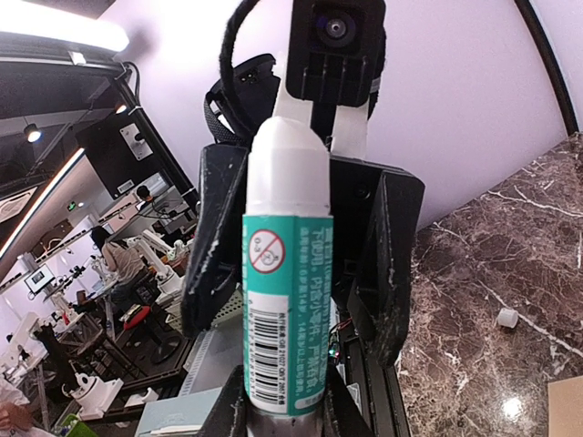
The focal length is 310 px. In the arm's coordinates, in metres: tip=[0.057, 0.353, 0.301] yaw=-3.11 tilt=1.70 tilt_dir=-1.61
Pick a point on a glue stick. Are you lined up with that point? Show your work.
Glue stick: pixel (288, 229)
Spot straight below the gripper: (284, 377)
Offset right in the picture ≈ 0.028 m
Offset up in the picture ≈ -0.005 m, ignoring height (the point only appears above the landing spot because of the viewpoint)
Picture right, in the arm's axes = (cos(yaw), sin(yaw)) = (cos(-3.11), sin(-3.11)) = (-1.000, -0.032)
Picture up, in the arm's axes = (-sin(yaw), cos(yaw)) = (0.032, -1.000)
Move = offset right × picture right + offset up × picture up = 0.028 × (-1.000, -0.032) + (-0.005) × (0.032, -1.000) = (-0.028, 0.004) m
Target = tip + move = (0.057, 0.353) + (-0.028, 0.004) = (0.029, 0.357) m
Length of the move = √((-0.028)² + 0.004²) = 0.028 m
Lined up (within 0.02 m)? 0.028 ≥ 0.02, so no
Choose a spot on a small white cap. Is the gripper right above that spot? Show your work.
Small white cap: pixel (506, 319)
Spot straight below the gripper: (284, 377)
Offset right in the picture ≈ 0.179 m
Offset up in the picture ≈ 0.202 m
Picture right, in the arm's axes = (cos(yaw), sin(yaw)) = (cos(-3.11), sin(-3.11)) = (-1.000, -0.032)
Picture up, in the arm's axes = (-sin(yaw), cos(yaw)) = (0.032, -1.000)
Move = offset right × picture right + offset up × picture up = 0.179 × (-1.000, -0.032) + 0.202 × (0.032, -1.000) = (-0.173, -0.208) m
Target = tip + move = (0.057, 0.353) + (-0.173, -0.208) = (-0.116, 0.145) m
Length of the move = √((-0.173)² + (-0.208)²) = 0.271 m
Lined up (within 0.02 m)? 0.271 ≥ 0.02, so no
